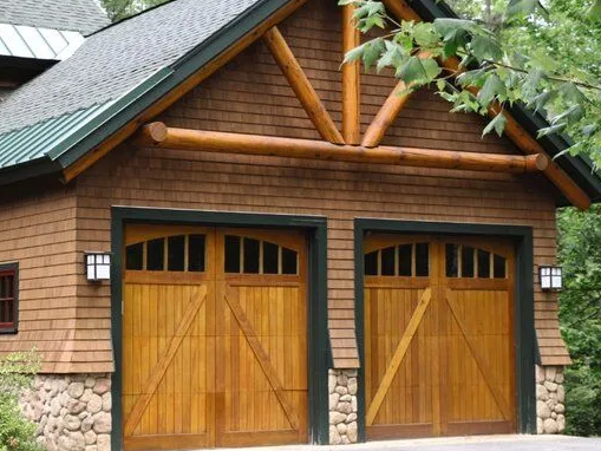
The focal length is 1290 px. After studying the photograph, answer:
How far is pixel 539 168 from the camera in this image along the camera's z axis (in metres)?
15.7

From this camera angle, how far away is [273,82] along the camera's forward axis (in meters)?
14.4

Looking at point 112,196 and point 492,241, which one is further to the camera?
point 492,241

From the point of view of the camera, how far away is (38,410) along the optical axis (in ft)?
44.0

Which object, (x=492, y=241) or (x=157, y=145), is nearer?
(x=157, y=145)

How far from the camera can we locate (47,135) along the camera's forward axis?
1358 centimetres

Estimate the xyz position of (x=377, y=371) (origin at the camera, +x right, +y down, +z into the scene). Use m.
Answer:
(0.89, 1.70, 15.10)

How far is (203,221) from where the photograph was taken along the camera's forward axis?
13.9 meters

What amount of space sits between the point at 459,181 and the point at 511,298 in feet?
5.52

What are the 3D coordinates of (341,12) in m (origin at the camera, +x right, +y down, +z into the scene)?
(0.48, -2.45, 14.89)

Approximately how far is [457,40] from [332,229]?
9.55m

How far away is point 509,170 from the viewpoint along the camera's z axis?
51.9 ft

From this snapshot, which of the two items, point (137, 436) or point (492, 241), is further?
point (492, 241)

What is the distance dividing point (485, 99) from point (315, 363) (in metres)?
9.34

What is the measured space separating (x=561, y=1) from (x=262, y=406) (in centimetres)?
894

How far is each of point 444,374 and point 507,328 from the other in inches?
45.9

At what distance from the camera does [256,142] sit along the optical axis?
1385 cm

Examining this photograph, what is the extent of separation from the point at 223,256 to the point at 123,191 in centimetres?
145

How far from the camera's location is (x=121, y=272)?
1333 cm

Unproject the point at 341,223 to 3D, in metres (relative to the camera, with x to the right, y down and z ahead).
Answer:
(0.47, -0.02, 14.80)

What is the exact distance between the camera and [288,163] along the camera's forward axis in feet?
47.5
